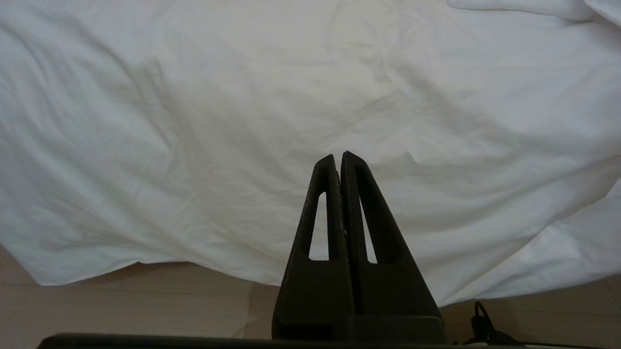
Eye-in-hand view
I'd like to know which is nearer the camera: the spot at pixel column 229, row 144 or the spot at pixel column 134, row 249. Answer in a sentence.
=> Out of the spot at pixel column 229, row 144 and the spot at pixel column 134, row 249, closest to the camera is the spot at pixel column 229, row 144.
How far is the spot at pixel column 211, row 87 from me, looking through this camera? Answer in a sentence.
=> From the viewpoint of this photo, the spot at pixel column 211, row 87 is 38.1 centimeters away.
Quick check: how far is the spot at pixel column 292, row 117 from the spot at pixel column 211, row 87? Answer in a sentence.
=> A string stretched from the spot at pixel column 292, row 117 to the spot at pixel column 211, row 87 would measure 10.4 centimeters.
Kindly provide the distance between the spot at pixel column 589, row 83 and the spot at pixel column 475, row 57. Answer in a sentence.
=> The spot at pixel column 475, row 57 lies at a distance from the spot at pixel column 589, row 83 of about 11.5 centimeters.
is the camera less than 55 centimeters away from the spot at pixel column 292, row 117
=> yep
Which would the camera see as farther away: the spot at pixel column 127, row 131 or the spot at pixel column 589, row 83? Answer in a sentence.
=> Of the spot at pixel column 127, row 131 and the spot at pixel column 589, row 83, the camera is farther from the spot at pixel column 127, row 131.
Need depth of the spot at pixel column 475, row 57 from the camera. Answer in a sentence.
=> In this image, the depth of the spot at pixel column 475, row 57 is roughly 37.7 centimeters.
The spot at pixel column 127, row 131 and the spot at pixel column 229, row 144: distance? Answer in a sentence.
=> The Euclidean distance from the spot at pixel column 127, row 131 to the spot at pixel column 229, row 144 measures 14.7 centimeters.
